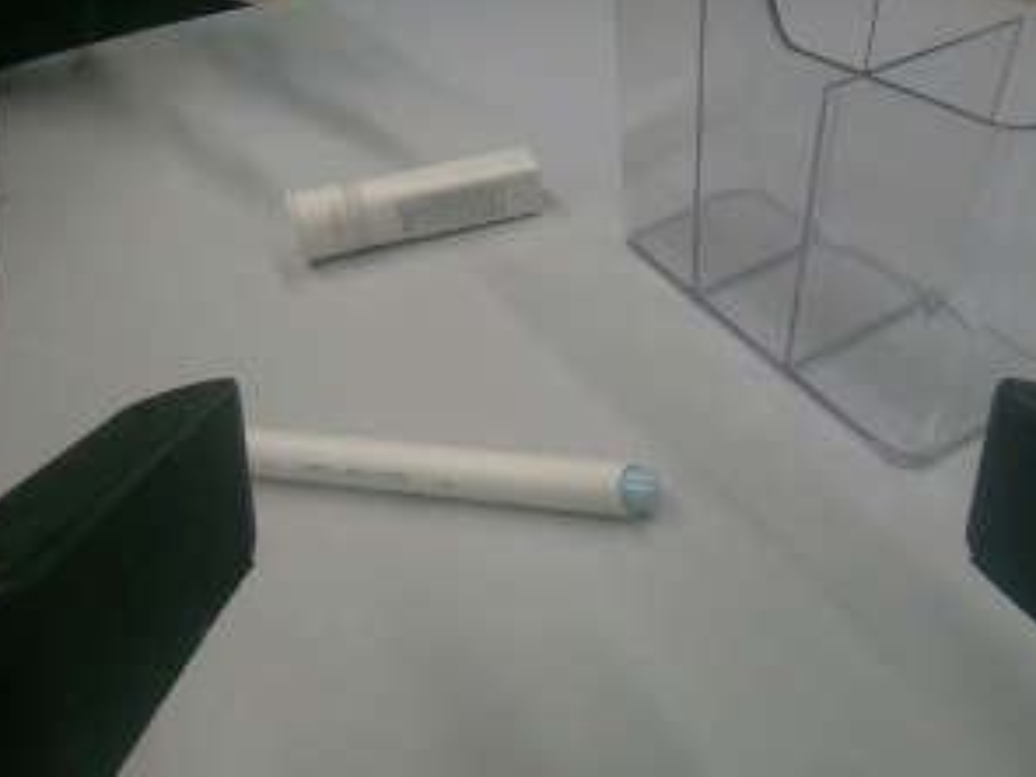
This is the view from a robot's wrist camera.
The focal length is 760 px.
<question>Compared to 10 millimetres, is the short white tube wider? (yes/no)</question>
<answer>yes</answer>
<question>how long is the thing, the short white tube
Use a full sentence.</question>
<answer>A ruler laid along the short white tube would read about 87 millimetres.</answer>
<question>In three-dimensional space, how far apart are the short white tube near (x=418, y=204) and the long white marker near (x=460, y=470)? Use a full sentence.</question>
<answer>The long white marker lies at a distance from the short white tube of about 121 millimetres.</answer>
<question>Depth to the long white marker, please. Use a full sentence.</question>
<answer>The scene depth at the long white marker is 181 millimetres.</answer>
